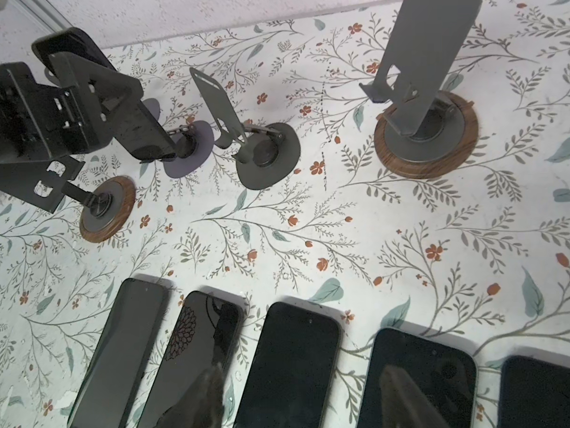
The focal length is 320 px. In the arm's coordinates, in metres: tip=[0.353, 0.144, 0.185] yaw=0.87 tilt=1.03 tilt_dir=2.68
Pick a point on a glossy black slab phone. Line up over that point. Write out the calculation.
Glossy black slab phone: at (439, 366)
Going straight down, the gripper lands at: (388, 393)
Error right in the picture ~ 0.039 m
Error up in the picture ~ 0.014 m
Picture right, in the arm's axes = (cos(yaw), sin(yaw)) = (cos(0.87), sin(0.87)) = (0.645, 0.764)
Picture up, in the arm's axes = (-sin(yaw), cos(yaw)) = (-0.764, 0.645)
Move = error right * picture right + error up * picture up = 0.039 * (0.645, 0.764) + 0.014 * (-0.764, 0.645) = (0.014, 0.039) m
Goal = tip + move = (0.353, 0.144) + (0.014, 0.039) = (0.367, 0.183) m
Length of the move = sqrt(0.014**2 + 0.039**2) = 0.041 m
Lined up before the move (within 0.02 m)? 0.041 >= 0.02, so no
